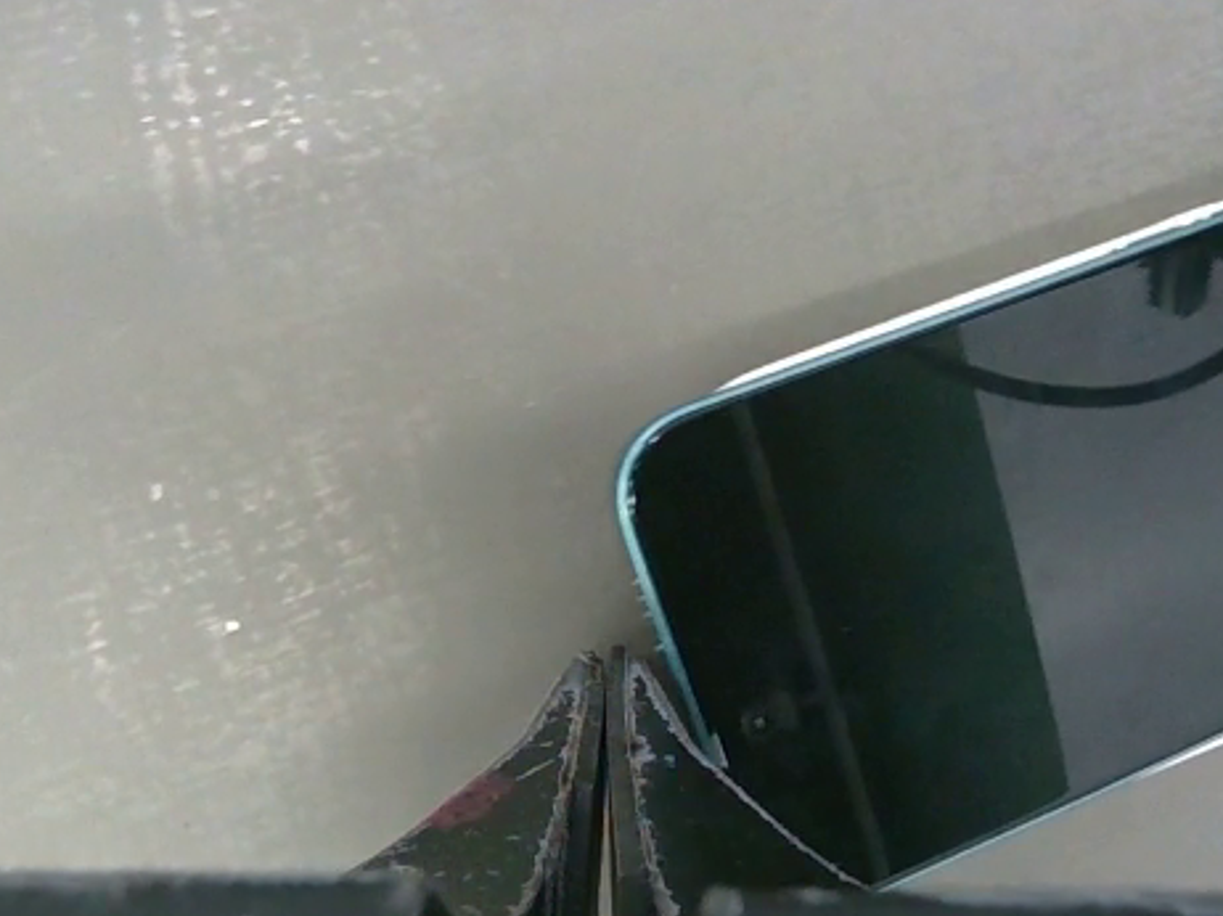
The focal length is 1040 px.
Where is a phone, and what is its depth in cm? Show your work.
Position in the image: (986, 557)
Edges: (1030, 272), (1206, 746)
Size in pixels = sqrt((1206 - 1030)^2 + (746 - 272)^2) = 506 px
Actual size: about 8.0 cm
Depth = focal length * actual size / size in pixels = 1040 * 8.0 / 506 = 16.4 cm
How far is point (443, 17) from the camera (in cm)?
15.0
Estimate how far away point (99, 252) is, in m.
0.144
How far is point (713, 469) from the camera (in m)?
0.149
